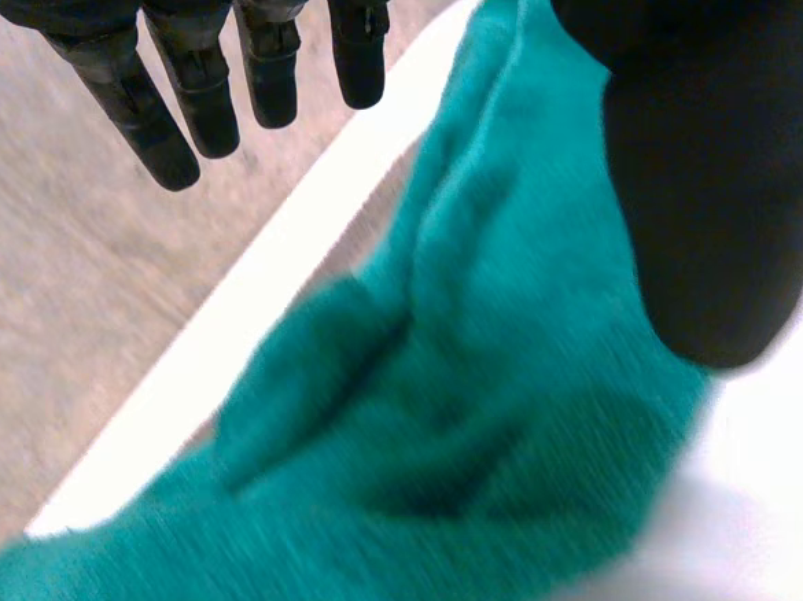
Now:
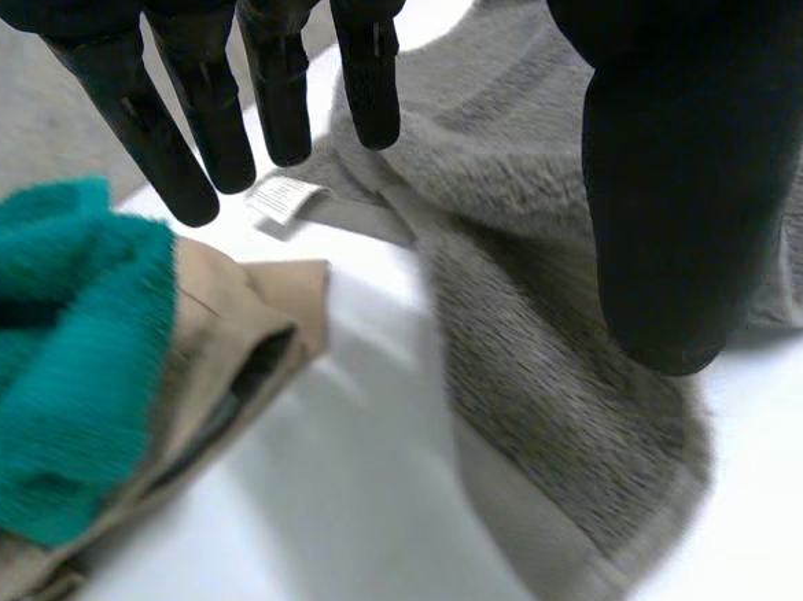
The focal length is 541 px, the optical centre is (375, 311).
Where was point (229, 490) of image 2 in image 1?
out of view
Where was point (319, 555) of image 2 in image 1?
out of view
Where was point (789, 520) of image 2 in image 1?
out of view
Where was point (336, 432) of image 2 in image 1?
out of view
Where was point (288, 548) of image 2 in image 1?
out of view
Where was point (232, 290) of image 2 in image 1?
out of view
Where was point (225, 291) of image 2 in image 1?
out of view
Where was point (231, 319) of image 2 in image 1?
out of view
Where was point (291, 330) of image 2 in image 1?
out of view
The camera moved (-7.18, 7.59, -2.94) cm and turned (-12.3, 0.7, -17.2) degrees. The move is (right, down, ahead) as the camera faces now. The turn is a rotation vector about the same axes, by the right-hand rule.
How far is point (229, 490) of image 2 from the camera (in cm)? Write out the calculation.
Same point in image 1: out of view, so can't triangulate
Depth ≈ 20.7 cm
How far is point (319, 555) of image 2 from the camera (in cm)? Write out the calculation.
Same point in image 1: out of view, so can't triangulate
Depth ≈ 17.5 cm
